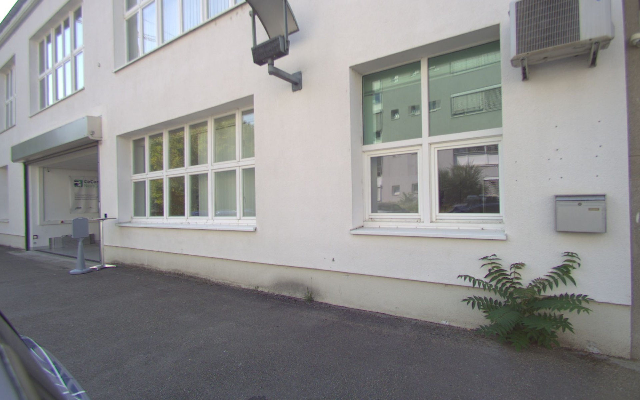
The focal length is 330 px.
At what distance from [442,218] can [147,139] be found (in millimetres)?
6949

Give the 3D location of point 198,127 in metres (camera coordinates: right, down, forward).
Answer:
(-2.50, -1.50, 7.15)

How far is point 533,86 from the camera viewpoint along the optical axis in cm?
316

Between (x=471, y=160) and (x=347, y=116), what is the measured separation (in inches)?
62.7

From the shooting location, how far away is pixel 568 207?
9.62 feet

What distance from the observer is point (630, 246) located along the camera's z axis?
276 centimetres

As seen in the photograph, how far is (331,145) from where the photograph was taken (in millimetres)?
4468

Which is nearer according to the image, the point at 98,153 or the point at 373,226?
the point at 373,226

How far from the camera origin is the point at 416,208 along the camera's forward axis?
13.9 ft

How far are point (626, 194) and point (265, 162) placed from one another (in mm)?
4157

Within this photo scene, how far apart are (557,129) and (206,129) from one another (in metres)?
6.04

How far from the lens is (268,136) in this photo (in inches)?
202

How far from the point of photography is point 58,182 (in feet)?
43.0

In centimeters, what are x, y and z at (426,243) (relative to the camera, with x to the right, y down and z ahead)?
(125, 48, 374)

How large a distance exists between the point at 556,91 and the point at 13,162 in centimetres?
1579

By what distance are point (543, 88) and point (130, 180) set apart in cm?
851

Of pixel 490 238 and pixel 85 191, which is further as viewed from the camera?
pixel 85 191

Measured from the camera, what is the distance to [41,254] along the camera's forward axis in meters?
11.8

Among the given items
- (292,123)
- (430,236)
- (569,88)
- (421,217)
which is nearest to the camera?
(569,88)

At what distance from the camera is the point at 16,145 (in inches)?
505

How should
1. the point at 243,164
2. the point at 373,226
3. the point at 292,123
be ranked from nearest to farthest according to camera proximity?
1. the point at 373,226
2. the point at 292,123
3. the point at 243,164

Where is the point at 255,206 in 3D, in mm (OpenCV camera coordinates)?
(-946, 123, 5294)

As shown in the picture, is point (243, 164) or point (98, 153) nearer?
point (243, 164)
